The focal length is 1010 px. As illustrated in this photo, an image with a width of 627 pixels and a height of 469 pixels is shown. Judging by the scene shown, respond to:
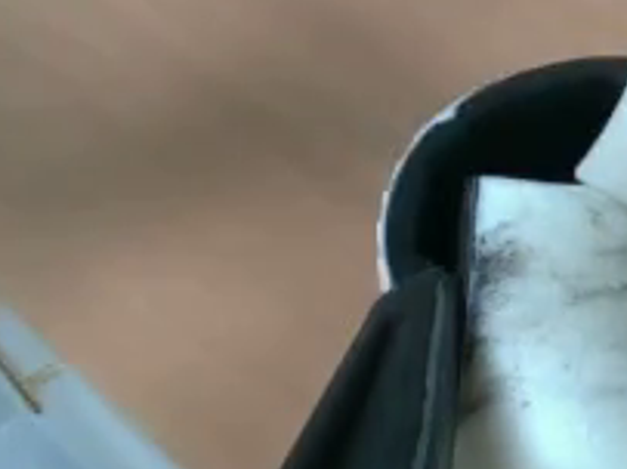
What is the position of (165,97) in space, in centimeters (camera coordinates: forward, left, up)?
(69.1, 8.7, 8.5)

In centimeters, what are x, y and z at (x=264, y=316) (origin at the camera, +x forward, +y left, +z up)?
(55.4, 2.3, -4.4)

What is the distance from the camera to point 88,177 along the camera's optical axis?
0.65 meters

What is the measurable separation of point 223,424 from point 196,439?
0.58 inches

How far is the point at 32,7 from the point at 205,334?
334mm

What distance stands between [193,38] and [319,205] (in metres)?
0.19

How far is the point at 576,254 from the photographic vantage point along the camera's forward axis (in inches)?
5.06

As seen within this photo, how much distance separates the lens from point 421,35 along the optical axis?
2.281ft

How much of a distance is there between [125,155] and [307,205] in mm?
123

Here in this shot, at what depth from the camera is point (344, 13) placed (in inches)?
28.47

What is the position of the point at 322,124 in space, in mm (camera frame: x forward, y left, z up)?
(647, -9, 66)

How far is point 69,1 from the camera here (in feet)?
2.55

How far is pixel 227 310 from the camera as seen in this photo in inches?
22.05

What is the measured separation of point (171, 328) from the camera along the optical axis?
0.56 meters

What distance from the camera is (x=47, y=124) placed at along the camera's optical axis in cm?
69.0

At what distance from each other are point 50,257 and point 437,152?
1.140 feet

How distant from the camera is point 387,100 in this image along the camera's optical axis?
2.145 feet
